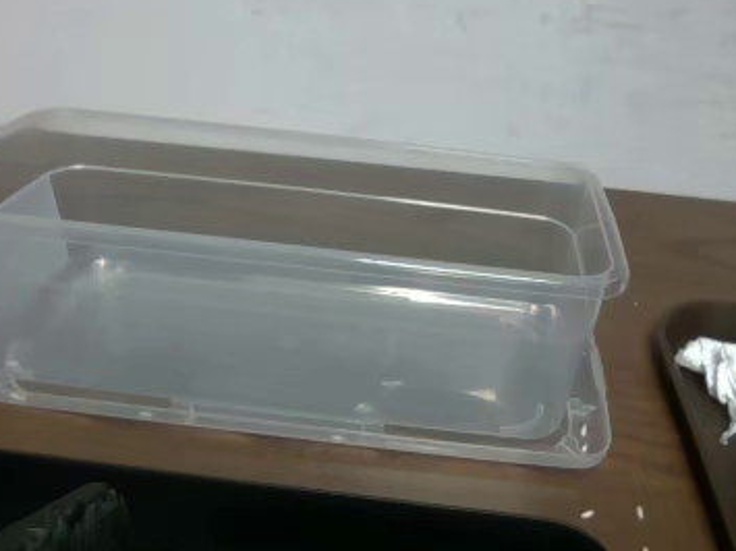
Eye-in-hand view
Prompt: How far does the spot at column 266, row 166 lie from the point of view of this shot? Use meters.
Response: The spot at column 266, row 166 sits about 0.403 m away.

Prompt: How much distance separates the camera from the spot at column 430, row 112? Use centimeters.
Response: 59.3 cm or so.

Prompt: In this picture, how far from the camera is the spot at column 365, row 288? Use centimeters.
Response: Somewhere near 29.1 cm.

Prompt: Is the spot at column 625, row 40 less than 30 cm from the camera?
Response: No.

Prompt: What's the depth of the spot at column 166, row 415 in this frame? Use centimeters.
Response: I'd estimate 34.1 cm.

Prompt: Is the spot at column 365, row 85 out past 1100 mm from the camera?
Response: No.

